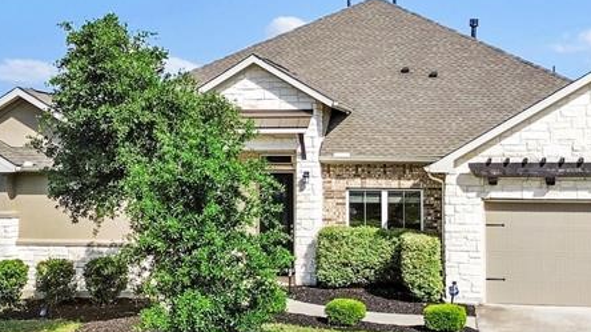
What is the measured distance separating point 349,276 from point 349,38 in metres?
8.58

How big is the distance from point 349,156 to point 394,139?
4.18 ft

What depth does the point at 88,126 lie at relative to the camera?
512 inches

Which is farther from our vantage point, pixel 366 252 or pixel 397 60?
pixel 397 60

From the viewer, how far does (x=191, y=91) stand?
43.0 feet

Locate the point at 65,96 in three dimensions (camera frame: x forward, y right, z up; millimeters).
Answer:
(12992, -3853, 1165)

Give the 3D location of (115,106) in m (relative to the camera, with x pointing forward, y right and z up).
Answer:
(12.92, -3.01, 1.00)

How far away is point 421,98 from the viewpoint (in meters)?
19.6

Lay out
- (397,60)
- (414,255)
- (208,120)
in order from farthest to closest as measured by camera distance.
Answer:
(397,60) → (414,255) → (208,120)

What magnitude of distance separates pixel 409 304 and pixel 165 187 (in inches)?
331

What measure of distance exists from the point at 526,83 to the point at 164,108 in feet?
36.0

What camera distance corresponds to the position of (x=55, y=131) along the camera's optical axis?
1355 cm

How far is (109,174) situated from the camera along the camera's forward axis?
1330 cm

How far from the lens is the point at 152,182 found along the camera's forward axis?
7892mm

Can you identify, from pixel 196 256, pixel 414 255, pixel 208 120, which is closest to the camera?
pixel 196 256

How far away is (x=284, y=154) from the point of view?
1752 cm

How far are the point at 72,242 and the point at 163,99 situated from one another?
18.1 ft

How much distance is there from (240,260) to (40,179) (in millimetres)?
10960

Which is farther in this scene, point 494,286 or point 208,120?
point 494,286

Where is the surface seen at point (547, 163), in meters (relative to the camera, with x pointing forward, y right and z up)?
(14.97, 4.93, 0.05)

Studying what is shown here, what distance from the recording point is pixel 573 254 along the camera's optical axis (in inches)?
596

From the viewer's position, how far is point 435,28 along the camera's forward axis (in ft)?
74.3

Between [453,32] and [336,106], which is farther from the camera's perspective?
[453,32]
